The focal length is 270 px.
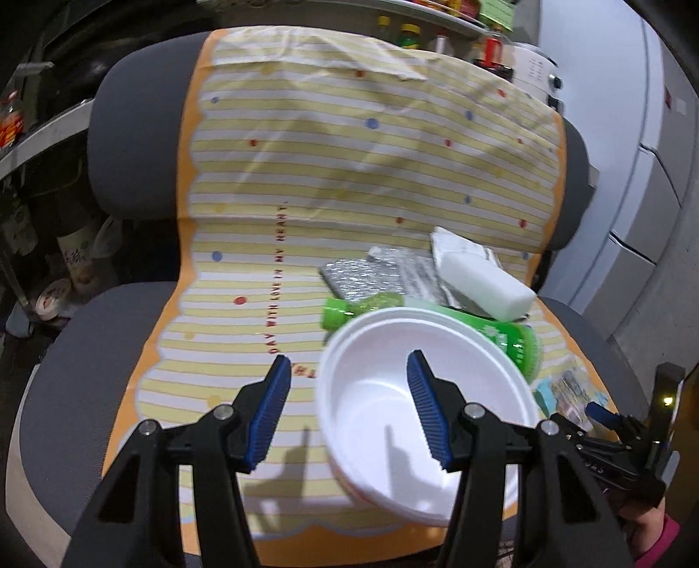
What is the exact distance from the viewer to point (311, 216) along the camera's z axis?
1.094ft

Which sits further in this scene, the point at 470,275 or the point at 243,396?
the point at 470,275

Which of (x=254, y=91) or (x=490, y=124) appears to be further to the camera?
(x=490, y=124)

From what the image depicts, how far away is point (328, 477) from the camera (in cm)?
16.1

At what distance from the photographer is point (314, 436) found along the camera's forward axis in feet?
0.614

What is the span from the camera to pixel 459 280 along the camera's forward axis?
0.908ft

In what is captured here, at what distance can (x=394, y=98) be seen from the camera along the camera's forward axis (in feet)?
0.852

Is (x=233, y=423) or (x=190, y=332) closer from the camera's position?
(x=233, y=423)

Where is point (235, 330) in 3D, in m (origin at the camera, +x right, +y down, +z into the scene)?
(-0.122, 0.038, 0.269)

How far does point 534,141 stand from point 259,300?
1.571 feet

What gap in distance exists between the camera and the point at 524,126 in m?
0.293

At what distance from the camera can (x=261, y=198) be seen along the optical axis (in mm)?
310

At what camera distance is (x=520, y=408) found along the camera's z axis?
14.6 cm

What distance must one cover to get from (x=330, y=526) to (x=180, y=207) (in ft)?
1.233

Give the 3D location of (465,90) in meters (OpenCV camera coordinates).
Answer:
(0.159, -0.278, 0.261)

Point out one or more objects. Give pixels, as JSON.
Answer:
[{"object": "white cup", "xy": [375, 419]}]

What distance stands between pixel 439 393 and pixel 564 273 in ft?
2.613

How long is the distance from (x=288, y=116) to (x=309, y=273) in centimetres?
20.8
